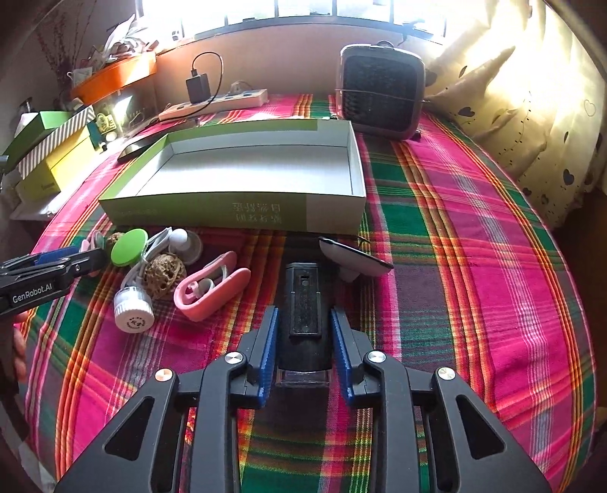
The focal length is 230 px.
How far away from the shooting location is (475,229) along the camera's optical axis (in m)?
0.171

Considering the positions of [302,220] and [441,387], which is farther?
[302,220]

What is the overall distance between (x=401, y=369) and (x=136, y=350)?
14.8 centimetres

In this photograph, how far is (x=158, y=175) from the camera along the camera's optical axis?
23.9 centimetres

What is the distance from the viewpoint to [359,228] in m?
0.159

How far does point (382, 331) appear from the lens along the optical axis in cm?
12.2

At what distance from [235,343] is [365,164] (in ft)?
0.697

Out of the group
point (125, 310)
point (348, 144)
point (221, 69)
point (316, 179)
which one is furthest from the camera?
point (221, 69)

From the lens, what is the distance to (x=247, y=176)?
219 mm

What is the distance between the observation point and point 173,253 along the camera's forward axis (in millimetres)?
138

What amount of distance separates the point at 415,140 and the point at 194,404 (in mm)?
374

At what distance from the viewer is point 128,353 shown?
11.1 cm

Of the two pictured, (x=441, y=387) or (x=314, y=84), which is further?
(x=314, y=84)

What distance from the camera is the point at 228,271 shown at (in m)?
0.141

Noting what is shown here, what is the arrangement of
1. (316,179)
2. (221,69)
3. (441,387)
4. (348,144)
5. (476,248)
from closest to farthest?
(441,387) → (476,248) → (316,179) → (348,144) → (221,69)

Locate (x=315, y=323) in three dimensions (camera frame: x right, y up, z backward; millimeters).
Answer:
(6, -31, -103)

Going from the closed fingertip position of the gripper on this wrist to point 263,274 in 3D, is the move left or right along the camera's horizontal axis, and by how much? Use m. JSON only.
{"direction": "left", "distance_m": 0.025}

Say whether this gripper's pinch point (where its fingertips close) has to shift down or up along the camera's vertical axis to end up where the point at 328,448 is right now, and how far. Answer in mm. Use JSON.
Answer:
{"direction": "down", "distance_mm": 57}

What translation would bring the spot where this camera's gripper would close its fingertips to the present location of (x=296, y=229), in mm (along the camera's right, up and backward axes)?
(-5, 54, -36)

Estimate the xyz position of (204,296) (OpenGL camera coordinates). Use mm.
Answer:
(-54, -23, -119)

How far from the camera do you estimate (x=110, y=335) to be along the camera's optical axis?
0.117 metres

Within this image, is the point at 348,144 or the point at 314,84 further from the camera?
the point at 314,84

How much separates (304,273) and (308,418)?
76mm

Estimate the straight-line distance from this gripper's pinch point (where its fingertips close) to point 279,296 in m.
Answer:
0.020

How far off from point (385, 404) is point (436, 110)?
23.93 inches

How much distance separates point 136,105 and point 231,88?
0.313 meters

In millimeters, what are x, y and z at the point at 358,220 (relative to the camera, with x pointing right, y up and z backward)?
(38, 23, -152)
